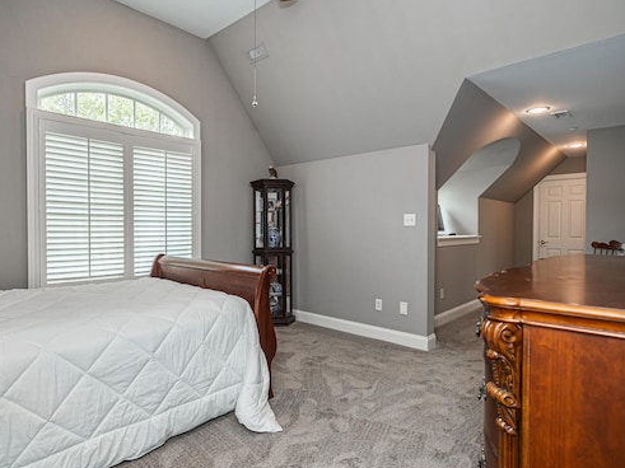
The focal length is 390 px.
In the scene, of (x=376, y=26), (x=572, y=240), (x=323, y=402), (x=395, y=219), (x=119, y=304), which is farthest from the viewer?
(x=572, y=240)

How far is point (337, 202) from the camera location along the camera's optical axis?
14.7 feet

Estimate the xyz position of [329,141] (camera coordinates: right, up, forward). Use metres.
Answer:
(0.17, 1.00, 4.36)

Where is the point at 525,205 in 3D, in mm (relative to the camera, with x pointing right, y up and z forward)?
(3752, 497, 7250)

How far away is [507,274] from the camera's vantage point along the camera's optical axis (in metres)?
1.54

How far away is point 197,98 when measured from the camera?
4121 mm

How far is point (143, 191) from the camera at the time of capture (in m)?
3.64

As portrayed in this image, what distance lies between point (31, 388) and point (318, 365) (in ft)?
7.02

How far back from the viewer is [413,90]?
348cm

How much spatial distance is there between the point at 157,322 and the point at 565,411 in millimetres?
1717

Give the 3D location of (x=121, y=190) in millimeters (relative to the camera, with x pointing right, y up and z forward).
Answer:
(-1725, 393, 3472)

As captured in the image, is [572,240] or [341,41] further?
[572,240]

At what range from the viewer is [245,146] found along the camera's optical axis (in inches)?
182

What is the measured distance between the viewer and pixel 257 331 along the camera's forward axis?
2344mm

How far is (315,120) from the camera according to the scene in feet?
13.8

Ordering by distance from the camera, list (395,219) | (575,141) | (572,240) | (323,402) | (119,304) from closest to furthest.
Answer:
(119,304) → (323,402) → (395,219) → (575,141) → (572,240)

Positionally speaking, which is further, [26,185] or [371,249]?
[371,249]

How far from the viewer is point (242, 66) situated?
13.8 ft

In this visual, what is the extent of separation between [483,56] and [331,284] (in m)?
2.63

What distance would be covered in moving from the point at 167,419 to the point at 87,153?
239cm

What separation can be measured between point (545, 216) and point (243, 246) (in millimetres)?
5386

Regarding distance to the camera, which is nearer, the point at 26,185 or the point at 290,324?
the point at 26,185

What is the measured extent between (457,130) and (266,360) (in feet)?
9.23
